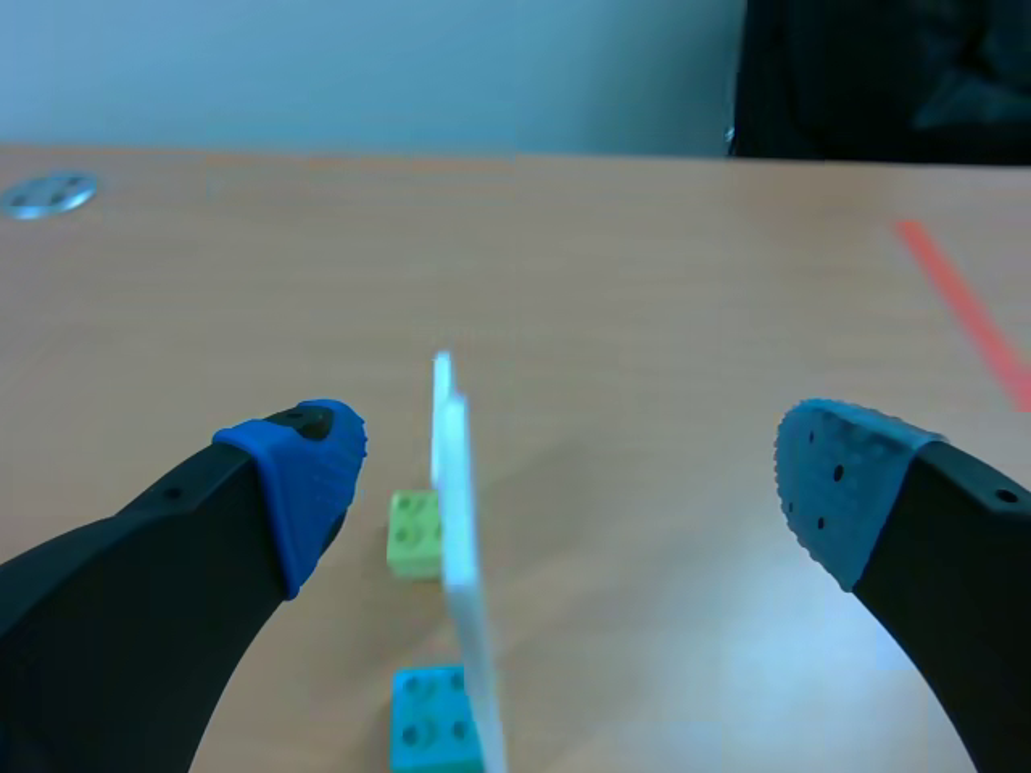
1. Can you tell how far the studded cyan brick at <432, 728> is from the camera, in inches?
8.5 inches
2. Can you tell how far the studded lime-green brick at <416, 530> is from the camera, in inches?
10.8 inches
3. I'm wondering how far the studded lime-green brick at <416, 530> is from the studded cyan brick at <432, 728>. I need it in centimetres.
8.3 centimetres
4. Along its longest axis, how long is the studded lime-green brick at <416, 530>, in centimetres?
3.9 centimetres
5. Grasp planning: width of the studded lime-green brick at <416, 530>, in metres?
0.022 metres
